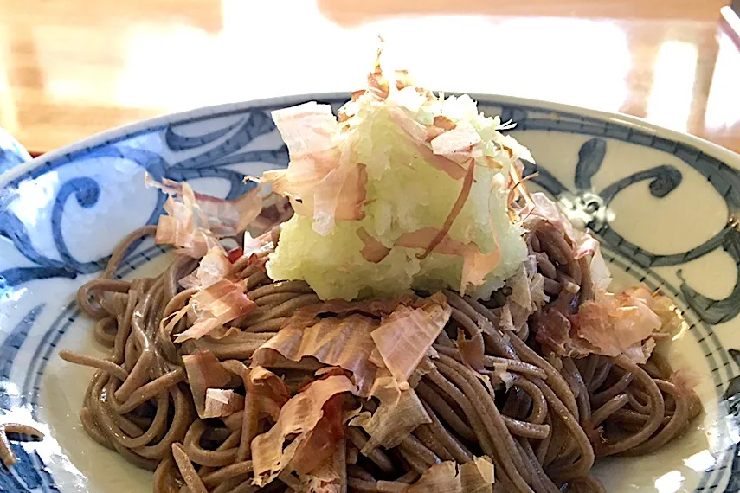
What's the depth to the pile of soba noodles? Answer in a sentence. -> The photo places the pile of soba noodles at a depth of 10.8 inches.
